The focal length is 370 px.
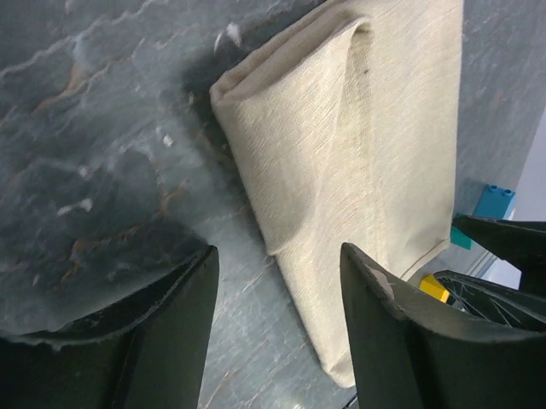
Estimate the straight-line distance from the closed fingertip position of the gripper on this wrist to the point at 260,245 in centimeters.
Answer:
2.6

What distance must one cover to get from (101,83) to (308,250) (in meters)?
0.113

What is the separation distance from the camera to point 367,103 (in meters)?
0.175

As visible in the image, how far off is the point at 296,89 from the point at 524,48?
0.362 metres

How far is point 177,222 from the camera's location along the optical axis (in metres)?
0.135

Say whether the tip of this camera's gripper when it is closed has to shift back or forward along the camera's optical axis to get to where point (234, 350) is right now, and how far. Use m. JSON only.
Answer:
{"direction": "forward", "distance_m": 0.041}

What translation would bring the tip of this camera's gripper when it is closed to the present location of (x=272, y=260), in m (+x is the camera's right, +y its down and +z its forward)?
(-0.002, 0.009, 0.036)

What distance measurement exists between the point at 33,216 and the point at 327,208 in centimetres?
12.3

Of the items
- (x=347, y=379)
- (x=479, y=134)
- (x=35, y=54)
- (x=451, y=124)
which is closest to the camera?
(x=35, y=54)

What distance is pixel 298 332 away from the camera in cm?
23.1

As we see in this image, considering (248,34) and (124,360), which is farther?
(248,34)

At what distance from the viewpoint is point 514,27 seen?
316 millimetres

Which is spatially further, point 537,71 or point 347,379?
point 537,71

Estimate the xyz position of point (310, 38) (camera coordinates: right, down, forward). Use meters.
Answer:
(0.013, -0.058, 0.128)

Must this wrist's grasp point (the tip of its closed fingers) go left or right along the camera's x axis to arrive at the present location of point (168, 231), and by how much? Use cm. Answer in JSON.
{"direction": "left", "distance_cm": 3.9}

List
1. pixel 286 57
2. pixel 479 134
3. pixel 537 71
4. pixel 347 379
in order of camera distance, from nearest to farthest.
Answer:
pixel 286 57 → pixel 347 379 → pixel 479 134 → pixel 537 71

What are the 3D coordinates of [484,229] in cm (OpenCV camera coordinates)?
(16.8, 2.0, 28.8)

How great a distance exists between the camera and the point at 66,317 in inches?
4.64

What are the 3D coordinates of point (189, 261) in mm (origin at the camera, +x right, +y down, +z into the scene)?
(-27, 19, 121)

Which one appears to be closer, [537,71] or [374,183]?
[374,183]

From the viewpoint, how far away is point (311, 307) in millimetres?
206

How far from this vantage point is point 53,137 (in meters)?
0.097

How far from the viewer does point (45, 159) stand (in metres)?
0.098

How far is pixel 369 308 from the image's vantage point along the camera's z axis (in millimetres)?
97

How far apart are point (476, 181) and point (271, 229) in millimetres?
341

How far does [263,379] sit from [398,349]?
0.170 metres
